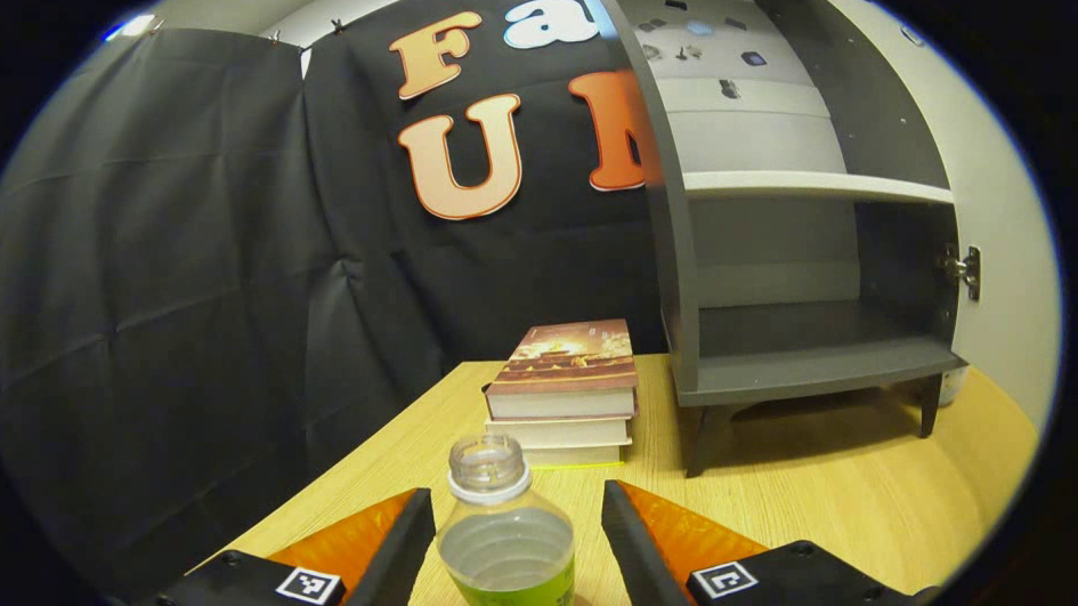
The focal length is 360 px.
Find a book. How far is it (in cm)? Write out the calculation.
Position in the image: (567, 372)
Endpoints: (499, 370), (634, 367)
Apparent size = √((634 − 499)² + (370 − 367)²) = 135 px
Actual size ≈ 16.6 cm
Depth = focal length × actual size / apparent size = 360 × 16.6 / 135 = 44.3 cm
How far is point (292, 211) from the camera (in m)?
0.753
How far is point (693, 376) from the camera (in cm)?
28.0
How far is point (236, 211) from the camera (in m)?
0.616
